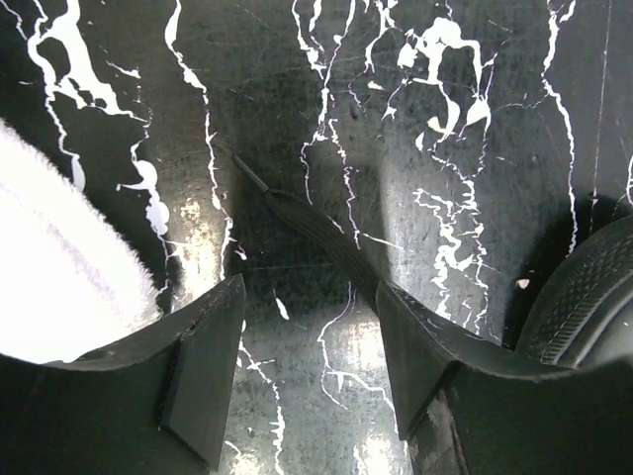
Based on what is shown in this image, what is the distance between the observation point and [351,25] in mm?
135

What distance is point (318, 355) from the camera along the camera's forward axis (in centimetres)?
16.5

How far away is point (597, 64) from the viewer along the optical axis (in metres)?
0.143

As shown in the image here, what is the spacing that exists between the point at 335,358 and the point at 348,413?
28 mm

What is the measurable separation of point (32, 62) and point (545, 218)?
0.657 ft

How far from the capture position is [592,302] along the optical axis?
0.134m

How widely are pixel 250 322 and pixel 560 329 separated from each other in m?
0.119

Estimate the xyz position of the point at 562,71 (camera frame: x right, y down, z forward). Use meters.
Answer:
(0.092, -0.063, 0.143)

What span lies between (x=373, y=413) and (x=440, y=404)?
0.102 metres

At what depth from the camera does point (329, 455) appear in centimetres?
17.7

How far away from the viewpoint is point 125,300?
0.140 meters

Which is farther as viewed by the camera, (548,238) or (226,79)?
(548,238)

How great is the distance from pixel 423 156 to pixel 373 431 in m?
0.124

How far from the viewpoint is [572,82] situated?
144mm

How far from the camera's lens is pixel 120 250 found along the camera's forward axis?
0.138 m

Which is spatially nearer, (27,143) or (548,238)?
(27,143)

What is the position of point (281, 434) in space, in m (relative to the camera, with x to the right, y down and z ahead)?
(-0.017, 0.087, 0.173)

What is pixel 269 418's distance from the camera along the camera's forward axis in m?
0.171

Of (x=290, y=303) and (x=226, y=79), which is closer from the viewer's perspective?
(x=226, y=79)

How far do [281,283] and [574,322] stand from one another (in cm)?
11.0

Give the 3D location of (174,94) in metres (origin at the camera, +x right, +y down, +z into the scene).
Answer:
(-0.051, -0.053, 0.137)
